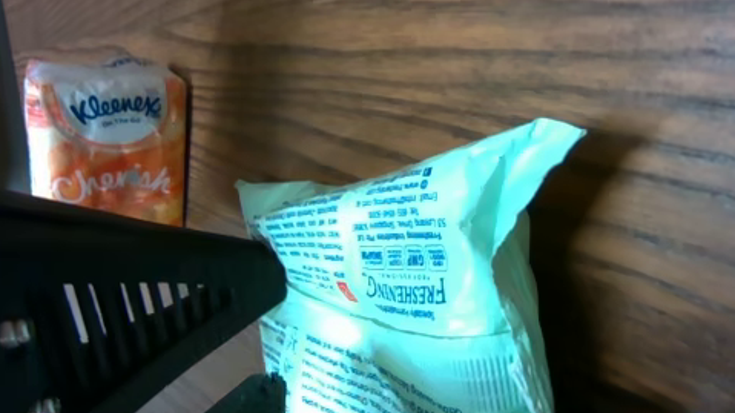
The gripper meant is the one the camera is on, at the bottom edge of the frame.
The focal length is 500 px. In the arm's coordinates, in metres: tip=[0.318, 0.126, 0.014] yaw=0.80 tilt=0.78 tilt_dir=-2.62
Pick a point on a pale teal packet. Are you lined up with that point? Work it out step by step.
Pale teal packet: pixel (404, 350)
Where the gripper would land if it went straight down: (419, 394)
Gap right in the image ≈ -0.004 m
Gap up in the image ≈ 0.007 m
Image right, in the arm's axes = (cos(yaw), sin(yaw)) = (cos(0.80), sin(0.80)) = (0.697, 0.717)
Image up, in the arm's axes = (-sin(yaw), cos(yaw)) = (-0.717, 0.697)
Move = gap right × image right + gap up × image up = -0.004 × (0.697, 0.717) + 0.007 × (-0.717, 0.697) = (-0.008, 0.002) m
Goal = tip + move = (0.318, 0.126) + (-0.008, 0.002) = (0.310, 0.128) m
Length of the move = √((-0.008)² + 0.002²) = 0.008 m
Lined up (within 0.02 m)? 0.008 < 0.02, so yes
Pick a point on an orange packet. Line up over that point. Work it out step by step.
Orange packet: pixel (103, 111)
Where the gripper would land if it went straight down: (419, 394)
Gap right in the image ≈ -0.152 m
Gap up in the image ≈ 0.052 m
Image right, in the arm's axes = (cos(yaw), sin(yaw)) = (cos(0.80), sin(0.80)) = (0.697, 0.717)
Image up, in the arm's axes = (-sin(yaw), cos(yaw)) = (-0.717, 0.697)
Move = gap right × image right + gap up × image up = -0.152 × (0.697, 0.717) + 0.052 × (-0.717, 0.697) = (-0.143, -0.073) m
Goal = tip + move = (0.318, 0.126) + (-0.143, -0.073) = (0.175, 0.053) m
Length of the move = √((-0.143)² + (-0.073)²) = 0.161 m
Already lined up (within 0.02 m)? 0.161 ≥ 0.02, so no
